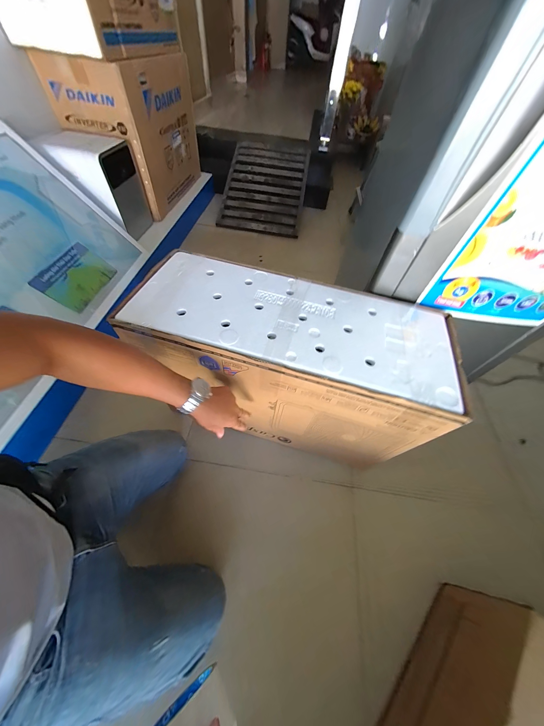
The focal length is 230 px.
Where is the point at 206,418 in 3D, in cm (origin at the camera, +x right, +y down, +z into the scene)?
(-13.3, 11.1, 46.6)

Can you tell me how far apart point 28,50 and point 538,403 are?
8.553 feet

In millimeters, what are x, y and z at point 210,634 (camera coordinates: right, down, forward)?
(-135, 597, 510)

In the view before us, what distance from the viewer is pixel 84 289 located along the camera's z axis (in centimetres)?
94.4

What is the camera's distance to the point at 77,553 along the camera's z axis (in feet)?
1.385

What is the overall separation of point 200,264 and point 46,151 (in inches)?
43.10

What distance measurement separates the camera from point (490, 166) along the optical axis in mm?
387

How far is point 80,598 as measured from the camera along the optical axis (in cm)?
40.0

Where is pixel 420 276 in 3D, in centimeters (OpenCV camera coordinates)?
(35.8, -20.8, 55.9)

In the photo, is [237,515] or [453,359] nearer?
[453,359]

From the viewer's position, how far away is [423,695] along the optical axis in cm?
49.7

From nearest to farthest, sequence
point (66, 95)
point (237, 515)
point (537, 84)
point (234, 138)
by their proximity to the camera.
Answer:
point (537, 84)
point (237, 515)
point (66, 95)
point (234, 138)

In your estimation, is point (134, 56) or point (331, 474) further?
point (134, 56)

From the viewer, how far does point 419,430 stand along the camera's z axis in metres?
0.507

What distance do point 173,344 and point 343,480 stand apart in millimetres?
705

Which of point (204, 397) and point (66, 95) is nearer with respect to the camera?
point (204, 397)

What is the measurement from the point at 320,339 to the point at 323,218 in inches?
73.85

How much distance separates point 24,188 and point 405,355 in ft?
4.633

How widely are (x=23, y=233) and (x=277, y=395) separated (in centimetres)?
110.1

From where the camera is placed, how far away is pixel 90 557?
433 millimetres

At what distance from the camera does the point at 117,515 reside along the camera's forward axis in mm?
514

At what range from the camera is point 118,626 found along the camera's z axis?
410mm

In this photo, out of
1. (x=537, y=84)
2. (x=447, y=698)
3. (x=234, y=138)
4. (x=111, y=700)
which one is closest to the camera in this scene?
(x=537, y=84)
